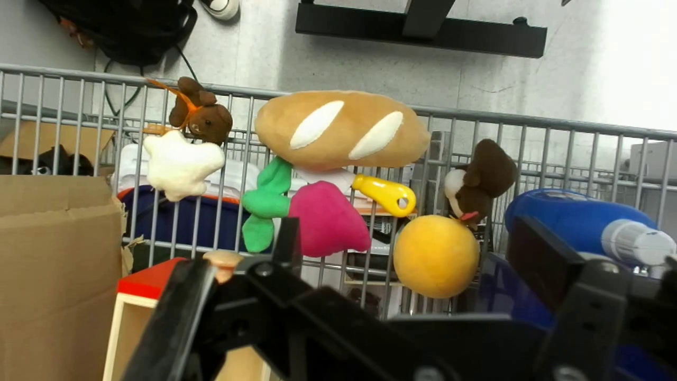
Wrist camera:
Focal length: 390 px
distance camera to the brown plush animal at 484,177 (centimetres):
30.1
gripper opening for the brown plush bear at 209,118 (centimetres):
3.6
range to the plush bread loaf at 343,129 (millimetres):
290
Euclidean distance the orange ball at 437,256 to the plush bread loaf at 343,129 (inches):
4.6
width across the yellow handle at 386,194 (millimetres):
23
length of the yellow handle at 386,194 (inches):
2.2
